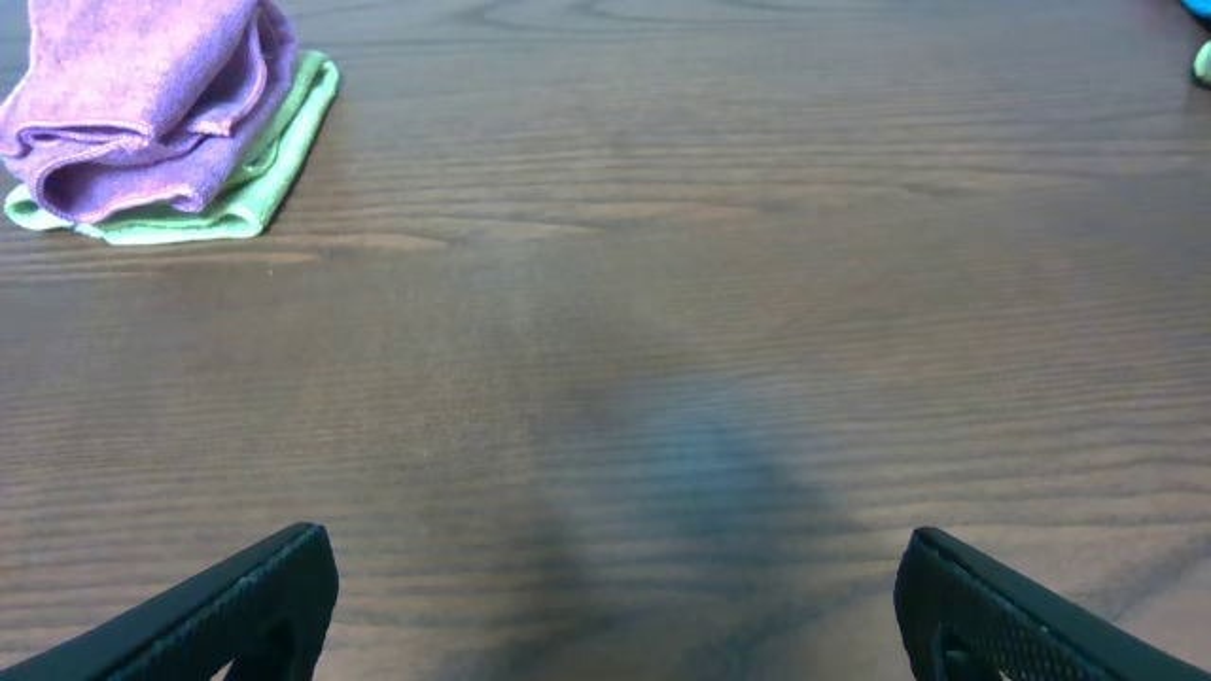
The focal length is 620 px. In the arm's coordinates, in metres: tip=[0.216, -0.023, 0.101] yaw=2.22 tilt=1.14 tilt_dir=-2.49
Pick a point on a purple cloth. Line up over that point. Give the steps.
Purple cloth: at (148, 93)
Where the gripper would land: below the picture
Error right in the picture ~ -0.197 m
Error up in the picture ~ 0.211 m
Picture right, in the arm's axes = (cos(yaw), sin(yaw)) = (cos(2.22), sin(2.22)) = (-0.605, 0.797)
Picture up, in the arm's axes = (-sin(yaw), cos(yaw)) = (-0.797, -0.605)
Move = error right * picture right + error up * picture up = -0.197 * (-0.605, 0.797) + 0.211 * (-0.797, -0.605) = (-0.049, -0.285) m
Goal = tip + move = (0.216, -0.023) + (-0.049, -0.285) = (0.167, -0.308) m
Distance to move = sqrt((-0.049)**2 + (-0.285)**2) = 0.289 m
Lined up before the move (within 0.02 m)? 0.289 >= 0.02, so no
